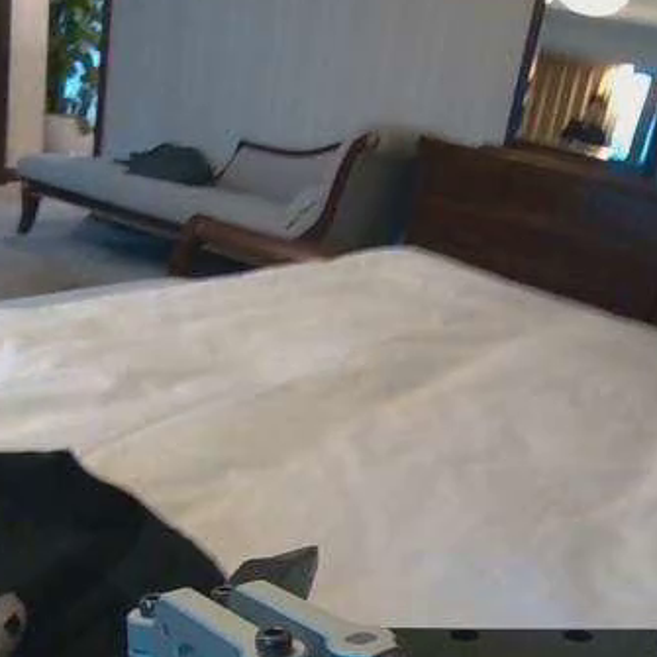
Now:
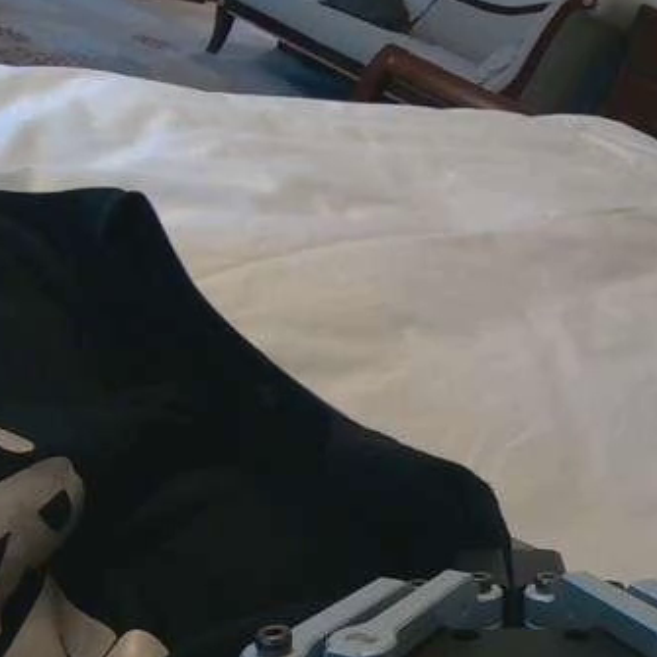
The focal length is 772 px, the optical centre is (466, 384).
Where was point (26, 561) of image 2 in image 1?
[0, 655]
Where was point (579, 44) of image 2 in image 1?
[372, 177]
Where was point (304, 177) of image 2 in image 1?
[134, 367]
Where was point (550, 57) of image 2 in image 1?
[348, 193]
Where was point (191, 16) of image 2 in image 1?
out of view
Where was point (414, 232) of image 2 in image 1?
[228, 394]
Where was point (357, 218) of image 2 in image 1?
[181, 392]
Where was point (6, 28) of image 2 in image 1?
out of view
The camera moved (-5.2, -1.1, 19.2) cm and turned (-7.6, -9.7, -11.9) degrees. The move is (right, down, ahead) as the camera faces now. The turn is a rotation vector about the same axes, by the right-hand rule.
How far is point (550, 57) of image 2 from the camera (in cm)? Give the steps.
In image 1: (348, 193)
Lens distortion: small
Corrected for the turn = (348, 193) rotated by (7.6, 9.7, 11.9) degrees = (531, 75)
Parallax in x = 531 − 550 = -19 px
Pixels from centre = 531 − 466 = 65 px
Depth = (focal length × move right − pixels from centre × move ahead) ÷ parallax = (772 × (-5.2) − 65 × 19.2) ÷ (-19) = (-4014.4 − 1248) ÷ (-19) = -5262.4 ÷ (-19) = 277.0 cm
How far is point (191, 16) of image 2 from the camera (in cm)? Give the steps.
In image 1: out of view, so can't triangulate
Estimated depth ≈ 404.2 cm
